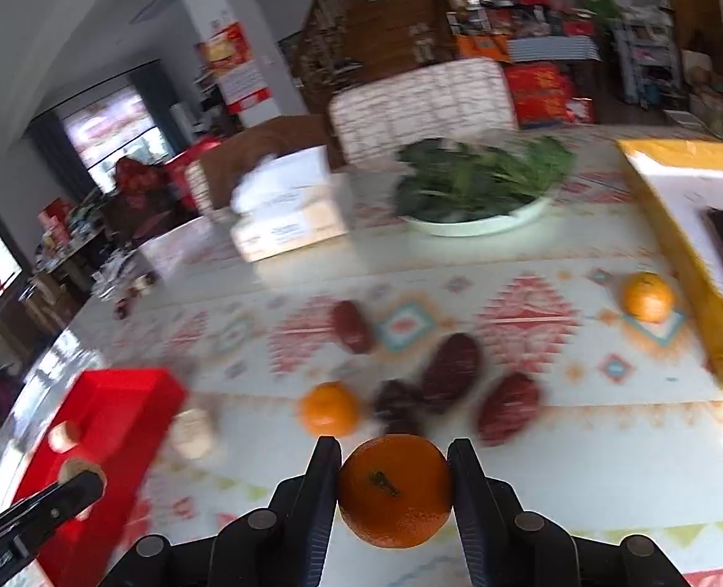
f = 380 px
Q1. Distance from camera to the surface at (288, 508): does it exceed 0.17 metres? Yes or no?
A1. No

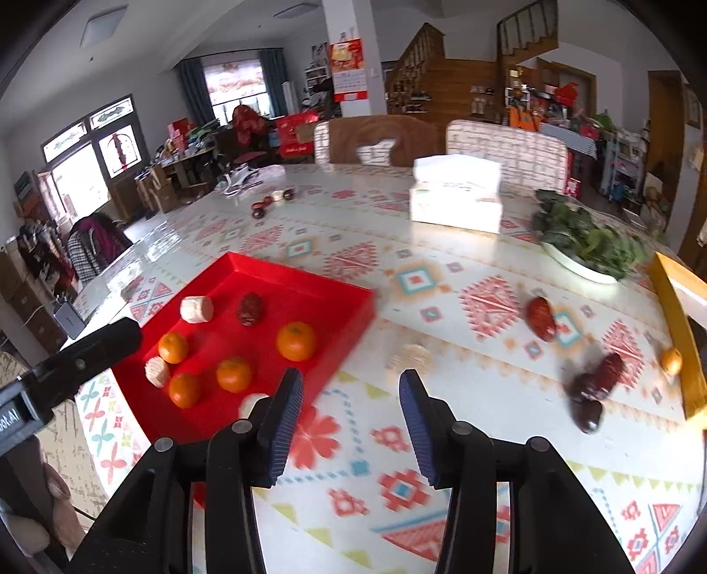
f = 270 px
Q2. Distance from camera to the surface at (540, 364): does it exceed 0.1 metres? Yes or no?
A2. Yes

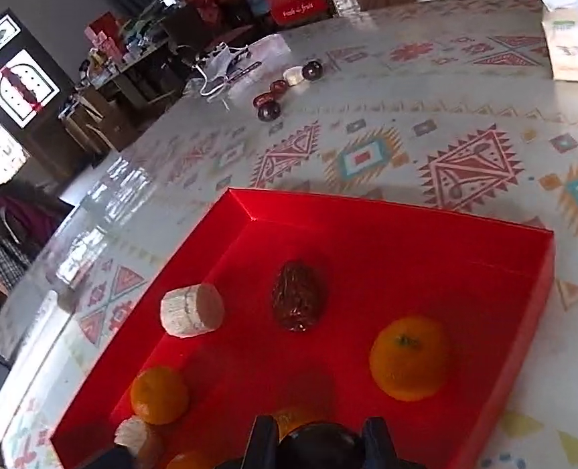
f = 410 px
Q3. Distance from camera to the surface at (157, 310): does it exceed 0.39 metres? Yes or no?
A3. No

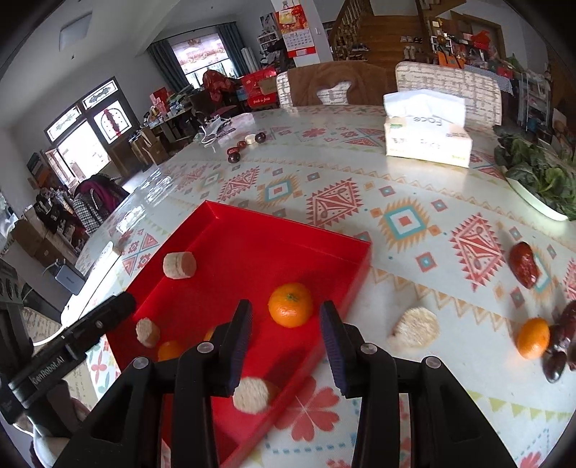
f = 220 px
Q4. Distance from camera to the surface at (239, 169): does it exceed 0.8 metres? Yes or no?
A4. No

